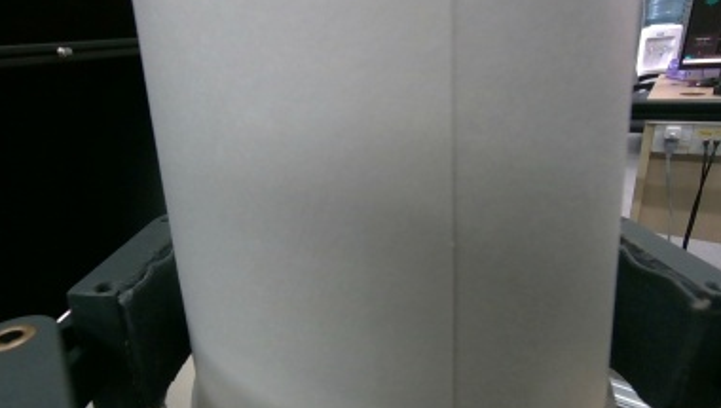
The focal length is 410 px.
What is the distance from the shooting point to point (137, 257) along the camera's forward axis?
0.248 ft

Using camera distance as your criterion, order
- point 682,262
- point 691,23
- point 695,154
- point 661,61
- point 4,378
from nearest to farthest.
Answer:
point 4,378
point 682,262
point 695,154
point 691,23
point 661,61

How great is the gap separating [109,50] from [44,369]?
1.060 meters

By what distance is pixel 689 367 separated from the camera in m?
0.068

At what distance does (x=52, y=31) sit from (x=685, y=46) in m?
1.805

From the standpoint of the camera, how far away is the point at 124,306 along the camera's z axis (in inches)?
2.57

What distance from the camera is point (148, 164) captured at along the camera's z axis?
102.6cm

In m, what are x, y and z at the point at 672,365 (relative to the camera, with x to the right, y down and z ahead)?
(0.053, 0.027, 0.070)

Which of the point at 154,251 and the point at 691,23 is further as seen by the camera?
the point at 691,23

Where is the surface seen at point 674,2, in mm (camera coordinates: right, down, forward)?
(2716, -1741, 3605)

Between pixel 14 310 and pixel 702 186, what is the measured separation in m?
1.760

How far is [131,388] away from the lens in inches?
2.74

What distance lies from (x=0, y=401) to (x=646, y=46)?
4.768 meters

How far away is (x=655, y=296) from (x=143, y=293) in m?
0.088

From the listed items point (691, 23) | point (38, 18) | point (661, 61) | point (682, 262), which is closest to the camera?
point (682, 262)

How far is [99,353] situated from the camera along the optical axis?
0.068 m

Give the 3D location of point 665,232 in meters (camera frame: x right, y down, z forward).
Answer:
(0.939, 0.088, 1.283)

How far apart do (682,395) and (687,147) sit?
1405mm

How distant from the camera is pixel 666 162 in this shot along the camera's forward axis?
1.213 metres

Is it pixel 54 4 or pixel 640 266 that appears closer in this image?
pixel 640 266

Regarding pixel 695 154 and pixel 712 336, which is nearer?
pixel 712 336

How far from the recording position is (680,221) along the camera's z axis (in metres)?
1.249

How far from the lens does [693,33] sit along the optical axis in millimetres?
1360
